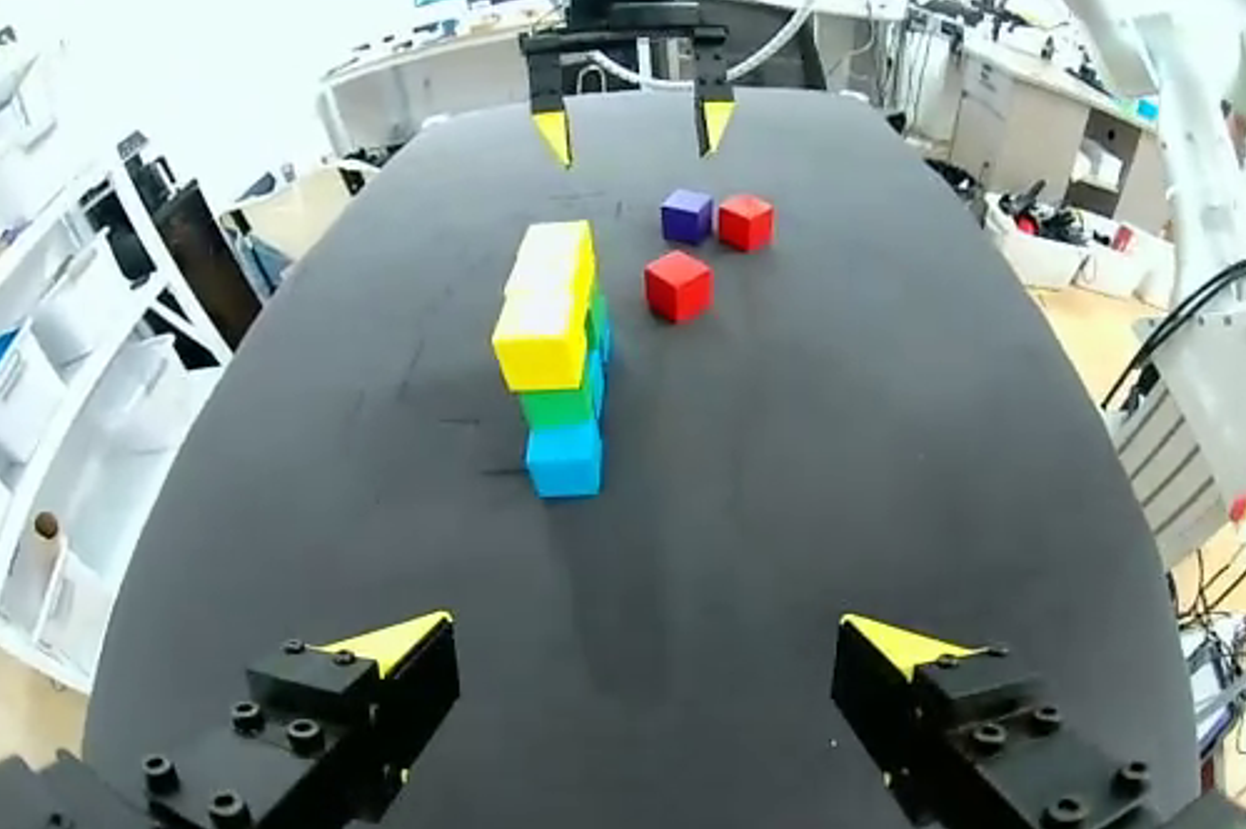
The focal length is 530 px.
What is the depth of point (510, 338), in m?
0.198
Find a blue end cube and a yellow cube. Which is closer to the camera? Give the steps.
Blue end cube: pixel (560, 455), depth ≈ 23.4 cm
Yellow cube: pixel (538, 338), depth ≈ 19.8 cm
Comparison: 19.8 < 23.4
Closer to the camera: yellow cube
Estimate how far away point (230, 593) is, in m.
0.228
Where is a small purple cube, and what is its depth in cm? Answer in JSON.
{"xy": [687, 208], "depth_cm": 36.5}
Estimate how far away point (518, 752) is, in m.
0.182
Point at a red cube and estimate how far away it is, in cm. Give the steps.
Pixel: (677, 280)
Opposite edges: (645, 288), (710, 288)
Apparent size = 710 − 645 = 65 px
Real size ≈ 4.1 cm
Depth = focal length × real size ÷ apparent size = 530 × 4.1 ÷ 65 = 33.4 cm
